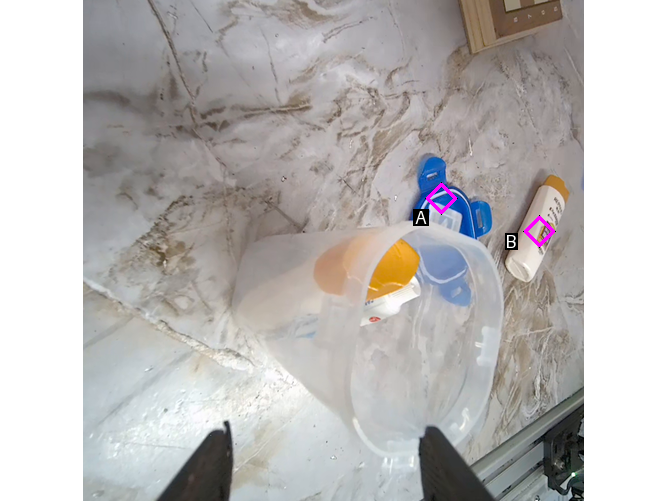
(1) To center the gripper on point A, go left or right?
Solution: Going by the photo, right.
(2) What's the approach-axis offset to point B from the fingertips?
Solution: Around 27.6 cm to go.
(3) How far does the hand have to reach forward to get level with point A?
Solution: Estimated 23.8 cm.
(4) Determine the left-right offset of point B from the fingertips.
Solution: Estimate: 22.6 cm right.
